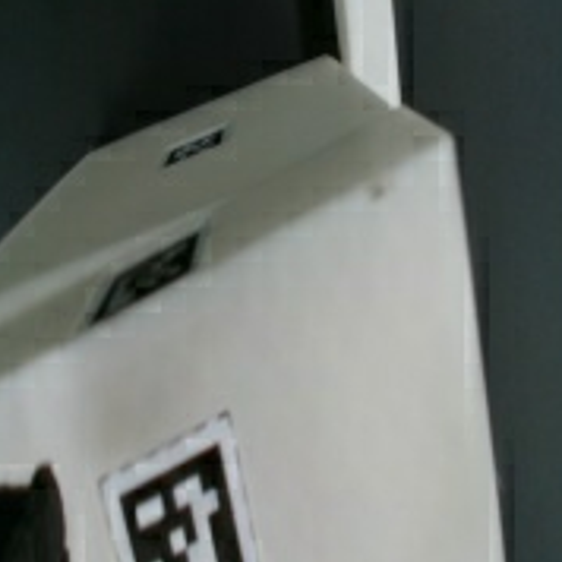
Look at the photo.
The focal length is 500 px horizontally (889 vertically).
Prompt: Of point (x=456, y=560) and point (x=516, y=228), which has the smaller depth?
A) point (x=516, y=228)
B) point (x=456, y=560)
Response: B)

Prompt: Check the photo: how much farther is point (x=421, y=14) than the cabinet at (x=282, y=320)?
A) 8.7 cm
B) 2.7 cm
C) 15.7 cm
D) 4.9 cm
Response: C)

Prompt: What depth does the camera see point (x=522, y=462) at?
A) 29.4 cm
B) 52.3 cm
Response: A)

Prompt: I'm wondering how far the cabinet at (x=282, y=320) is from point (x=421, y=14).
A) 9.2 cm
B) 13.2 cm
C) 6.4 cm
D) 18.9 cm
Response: D)

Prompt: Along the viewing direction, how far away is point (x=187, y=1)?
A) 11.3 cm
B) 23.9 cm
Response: B)

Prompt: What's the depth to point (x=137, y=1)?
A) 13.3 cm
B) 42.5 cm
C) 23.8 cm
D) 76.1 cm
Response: C)

